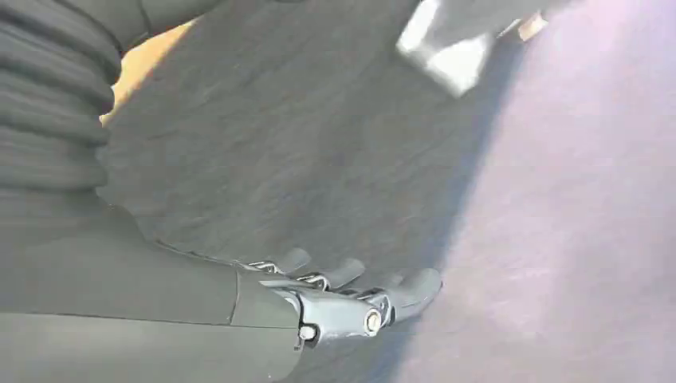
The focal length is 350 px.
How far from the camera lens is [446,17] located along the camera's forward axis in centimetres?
118.0

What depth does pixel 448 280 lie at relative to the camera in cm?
125.0
